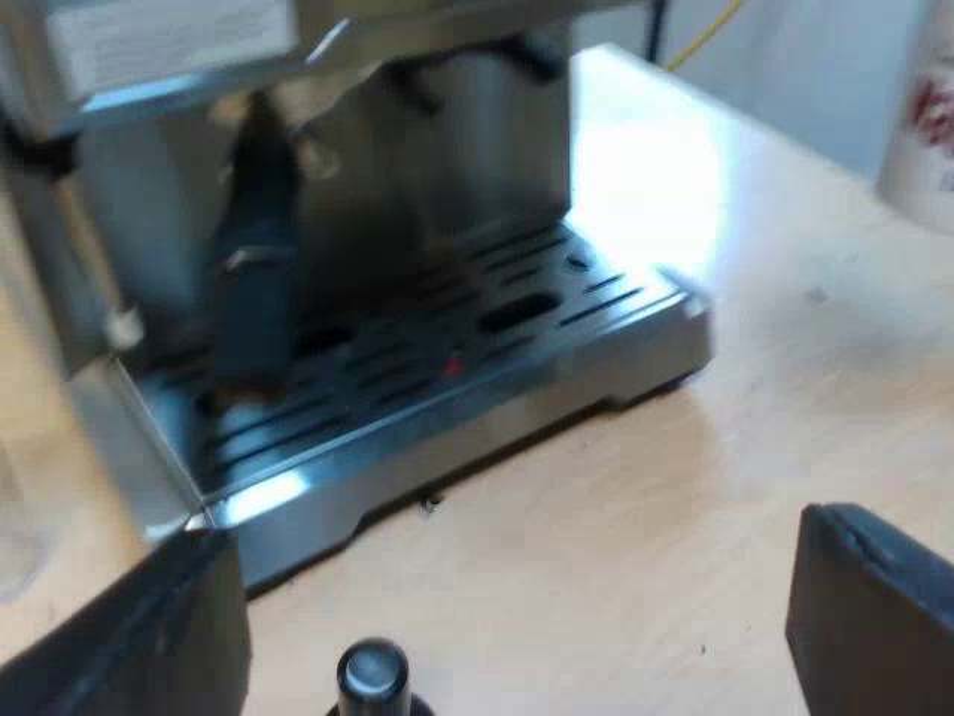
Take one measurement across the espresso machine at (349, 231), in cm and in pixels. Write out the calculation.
Real size ≈ 30.5 cm
Opposite edges: (43, 321), (570, 167)
Size in pixels = √((570 − 43)² + (321 − 167)²) = 549 px
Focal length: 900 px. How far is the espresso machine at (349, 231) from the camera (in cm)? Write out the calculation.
Depth = focal length × real size ÷ size in pixels = 900 × 30.5 ÷ 549 = 50.0 cm
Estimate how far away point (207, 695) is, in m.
0.104
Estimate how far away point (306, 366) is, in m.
0.441
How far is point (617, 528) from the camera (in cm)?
44.7
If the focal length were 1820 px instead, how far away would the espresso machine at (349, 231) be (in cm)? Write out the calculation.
Depth = focal length × real size ÷ size in pixels = 1820 × 30.5 ÷ 549 = 101.1 cm
